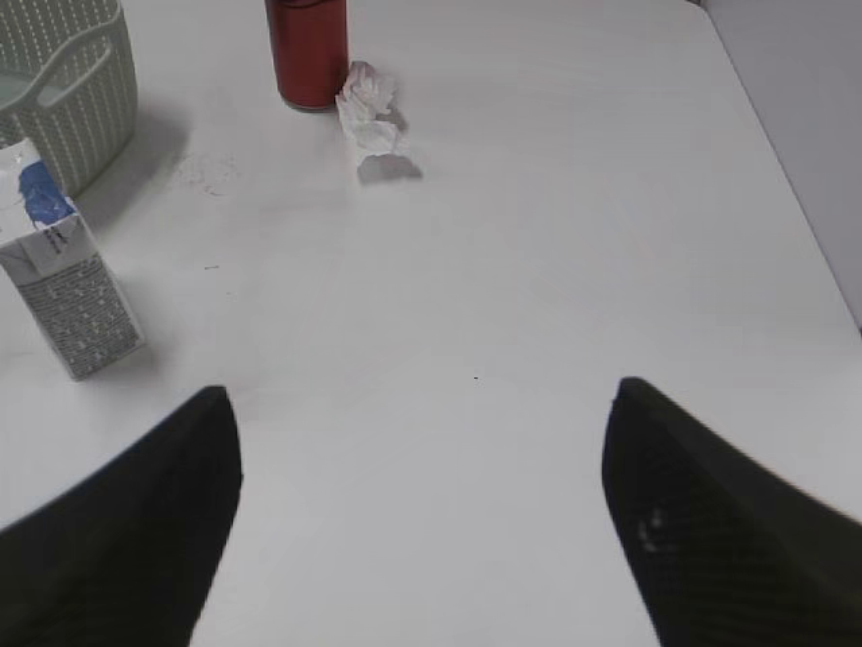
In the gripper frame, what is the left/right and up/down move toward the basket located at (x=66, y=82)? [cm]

19.9 to the left / 2.8 up

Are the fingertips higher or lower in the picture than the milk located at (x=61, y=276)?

lower

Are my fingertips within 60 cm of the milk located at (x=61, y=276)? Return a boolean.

true

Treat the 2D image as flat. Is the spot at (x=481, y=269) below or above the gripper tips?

above

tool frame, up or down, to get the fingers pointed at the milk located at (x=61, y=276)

down

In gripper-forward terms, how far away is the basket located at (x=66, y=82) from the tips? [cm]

30.1

